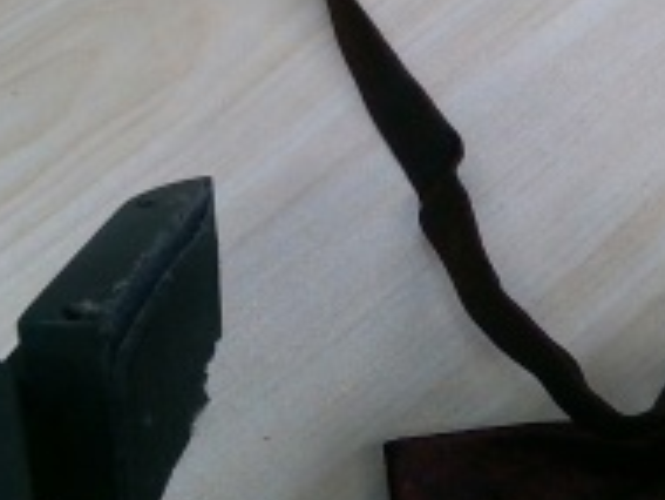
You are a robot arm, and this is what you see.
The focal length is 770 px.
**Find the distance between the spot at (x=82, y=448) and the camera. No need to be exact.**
Looks like 3 in.

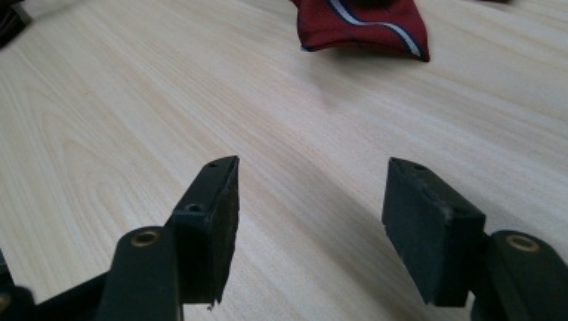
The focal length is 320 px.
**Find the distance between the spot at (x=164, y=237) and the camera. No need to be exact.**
Looks like 3 in.

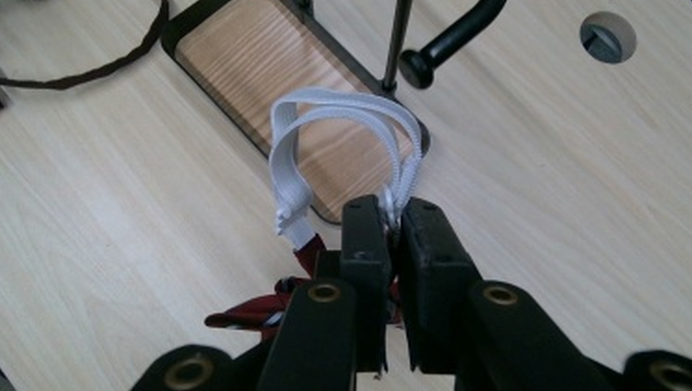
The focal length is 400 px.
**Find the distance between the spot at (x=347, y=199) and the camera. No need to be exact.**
Looks like 12 in.

